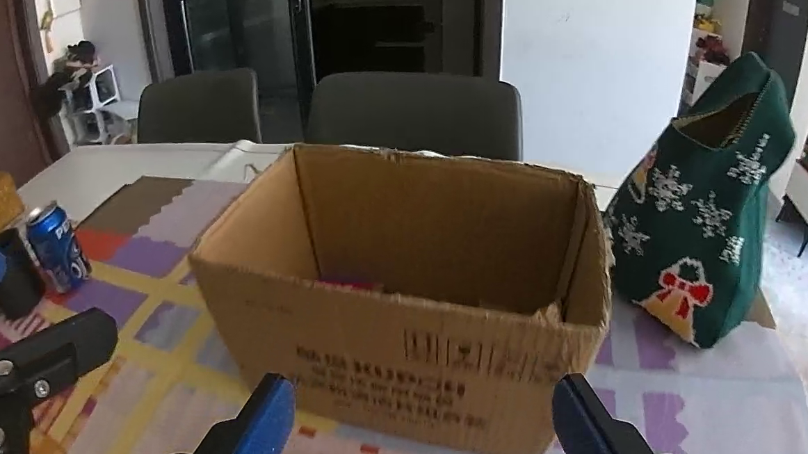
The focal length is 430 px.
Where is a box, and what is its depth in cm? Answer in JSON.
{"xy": [411, 242], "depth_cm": 35.5}
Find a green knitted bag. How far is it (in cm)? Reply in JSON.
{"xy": [685, 220], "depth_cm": 30.2}
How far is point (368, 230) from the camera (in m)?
0.360
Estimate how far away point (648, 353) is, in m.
0.343
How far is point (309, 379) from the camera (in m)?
0.266
